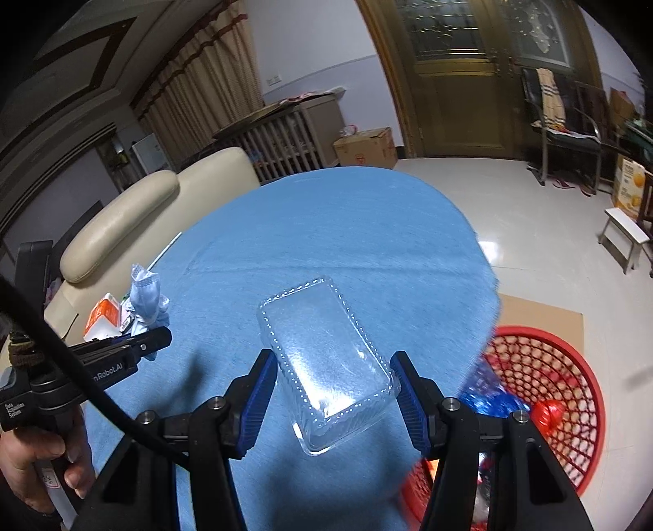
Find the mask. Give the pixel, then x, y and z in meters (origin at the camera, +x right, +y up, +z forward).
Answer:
[145, 295], at (-0.151, -0.008, 0.165)

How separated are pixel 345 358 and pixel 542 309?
1.401 ft

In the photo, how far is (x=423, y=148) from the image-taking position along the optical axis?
2095mm

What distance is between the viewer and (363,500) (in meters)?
0.126

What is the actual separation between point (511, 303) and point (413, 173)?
190.6 cm

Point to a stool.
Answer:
[630, 233]

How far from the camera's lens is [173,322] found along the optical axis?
0.357 meters

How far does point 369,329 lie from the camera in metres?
0.235

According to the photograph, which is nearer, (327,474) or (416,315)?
(327,474)

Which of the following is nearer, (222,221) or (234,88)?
(222,221)

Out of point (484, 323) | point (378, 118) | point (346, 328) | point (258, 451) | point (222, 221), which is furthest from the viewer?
point (378, 118)

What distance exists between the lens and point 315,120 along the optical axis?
175.4cm

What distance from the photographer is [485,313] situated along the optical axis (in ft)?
0.669

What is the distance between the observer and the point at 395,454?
0.146 meters

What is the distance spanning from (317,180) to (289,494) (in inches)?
24.73

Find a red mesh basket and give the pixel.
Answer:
[543, 391]

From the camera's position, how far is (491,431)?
60 millimetres

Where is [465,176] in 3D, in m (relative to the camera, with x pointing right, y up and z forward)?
(1.083, 0.875, 1.645)

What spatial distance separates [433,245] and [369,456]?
0.247 m

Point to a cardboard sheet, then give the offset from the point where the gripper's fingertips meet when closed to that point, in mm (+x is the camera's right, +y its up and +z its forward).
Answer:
[539, 314], offset (372, -14, 199)

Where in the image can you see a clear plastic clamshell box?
[326, 355]

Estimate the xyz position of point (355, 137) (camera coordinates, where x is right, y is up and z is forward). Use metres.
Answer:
(0.233, 1.348, 1.974)
